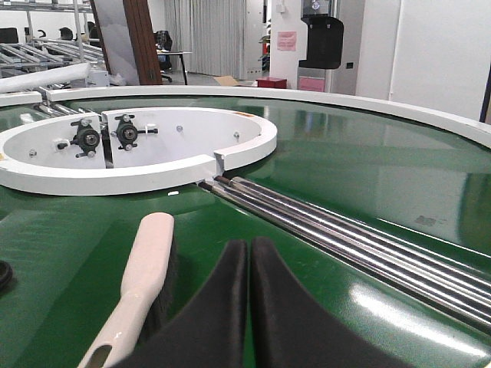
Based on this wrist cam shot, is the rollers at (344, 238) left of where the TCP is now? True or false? false
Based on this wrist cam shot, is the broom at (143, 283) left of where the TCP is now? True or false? true
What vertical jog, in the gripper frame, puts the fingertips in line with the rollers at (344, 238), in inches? Move the gripper 7.5 inches down.
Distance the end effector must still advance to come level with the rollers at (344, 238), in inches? Close to 13.1 inches.
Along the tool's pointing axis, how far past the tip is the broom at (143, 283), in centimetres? Approx. 16.0 centimetres.
